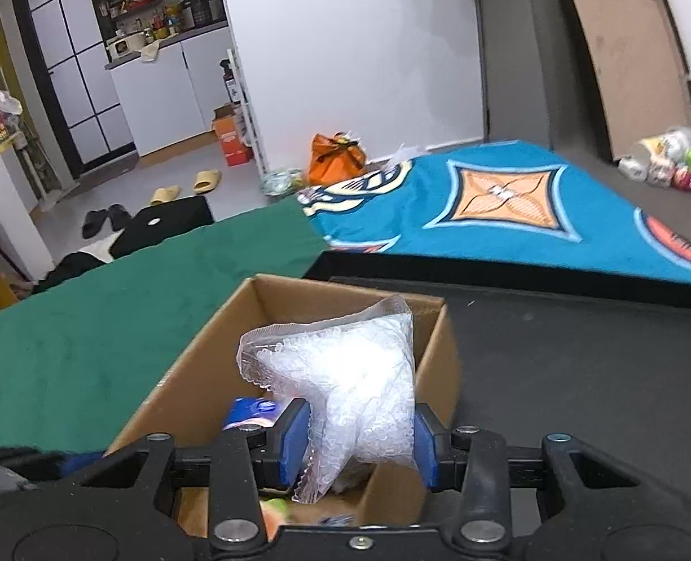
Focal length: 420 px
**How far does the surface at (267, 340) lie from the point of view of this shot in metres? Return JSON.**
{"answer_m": 0.143}

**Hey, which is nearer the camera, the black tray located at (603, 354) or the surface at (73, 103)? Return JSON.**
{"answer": "black tray located at (603, 354)"}

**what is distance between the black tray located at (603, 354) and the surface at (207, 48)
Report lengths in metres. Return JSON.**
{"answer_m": 2.500}

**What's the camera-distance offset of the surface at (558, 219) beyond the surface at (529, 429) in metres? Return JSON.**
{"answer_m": 0.191}

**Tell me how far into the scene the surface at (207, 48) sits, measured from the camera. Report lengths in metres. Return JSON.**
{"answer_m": 2.088}

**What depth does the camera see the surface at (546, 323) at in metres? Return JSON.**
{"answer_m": 0.332}

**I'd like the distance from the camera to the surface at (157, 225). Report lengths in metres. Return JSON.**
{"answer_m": 1.158}

